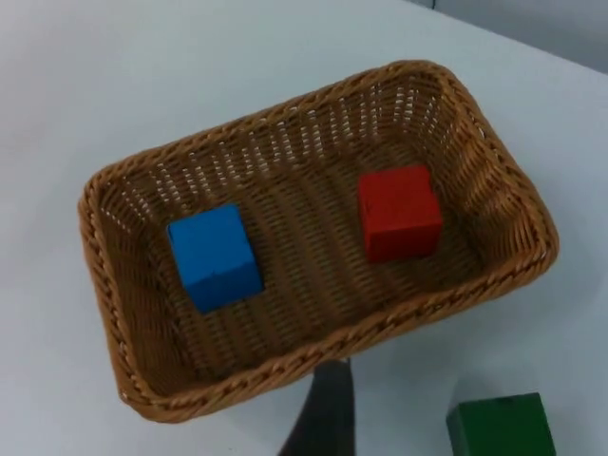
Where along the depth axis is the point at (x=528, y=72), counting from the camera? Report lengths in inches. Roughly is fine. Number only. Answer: 20
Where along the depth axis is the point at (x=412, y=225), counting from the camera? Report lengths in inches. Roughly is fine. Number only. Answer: 15
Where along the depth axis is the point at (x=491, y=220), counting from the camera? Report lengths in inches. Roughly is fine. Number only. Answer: 16
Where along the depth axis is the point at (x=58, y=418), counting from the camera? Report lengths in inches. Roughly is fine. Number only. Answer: 16
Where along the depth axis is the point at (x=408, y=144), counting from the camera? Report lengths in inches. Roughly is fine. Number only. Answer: 18
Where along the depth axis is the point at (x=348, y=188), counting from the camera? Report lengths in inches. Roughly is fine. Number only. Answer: 18
